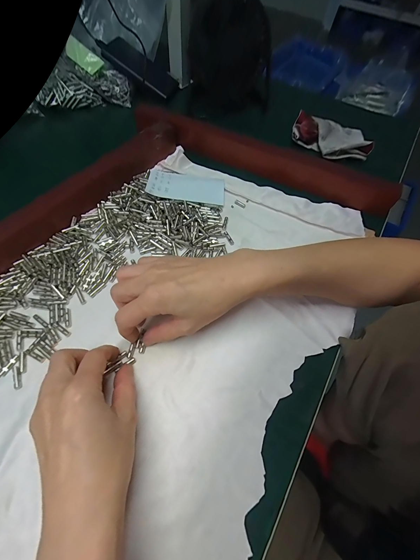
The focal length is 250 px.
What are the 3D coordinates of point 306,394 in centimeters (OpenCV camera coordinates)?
(8.8, 10.5, 22.4)

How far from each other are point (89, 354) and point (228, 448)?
0.137 m

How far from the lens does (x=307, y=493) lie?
1.104 ft

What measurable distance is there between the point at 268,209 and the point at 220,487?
1.002 feet

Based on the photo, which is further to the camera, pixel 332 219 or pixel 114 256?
pixel 332 219

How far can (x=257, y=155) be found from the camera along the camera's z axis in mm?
361

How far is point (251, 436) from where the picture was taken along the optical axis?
0.678ft

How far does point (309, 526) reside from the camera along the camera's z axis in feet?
1.018

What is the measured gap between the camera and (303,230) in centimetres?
32.3

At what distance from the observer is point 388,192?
30.8 cm

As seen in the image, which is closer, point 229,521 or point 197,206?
point 229,521

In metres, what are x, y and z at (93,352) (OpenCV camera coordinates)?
(-0.093, 0.058, 0.195)

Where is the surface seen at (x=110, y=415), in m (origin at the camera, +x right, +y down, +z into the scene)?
(-0.068, 0.093, 0.167)

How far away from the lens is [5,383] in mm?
222

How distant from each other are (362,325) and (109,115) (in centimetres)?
53.8

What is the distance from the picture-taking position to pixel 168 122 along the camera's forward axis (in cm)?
37.3

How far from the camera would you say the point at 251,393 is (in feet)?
0.731

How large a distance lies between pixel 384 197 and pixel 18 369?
448 mm

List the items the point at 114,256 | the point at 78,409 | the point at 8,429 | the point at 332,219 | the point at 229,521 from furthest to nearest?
the point at 332,219
the point at 114,256
the point at 8,429
the point at 229,521
the point at 78,409

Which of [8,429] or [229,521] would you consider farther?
[8,429]

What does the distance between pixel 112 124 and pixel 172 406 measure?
50.6cm

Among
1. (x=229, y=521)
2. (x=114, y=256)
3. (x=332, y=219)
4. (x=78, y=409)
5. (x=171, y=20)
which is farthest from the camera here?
(x=171, y=20)

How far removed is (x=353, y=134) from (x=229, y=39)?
26.8 cm
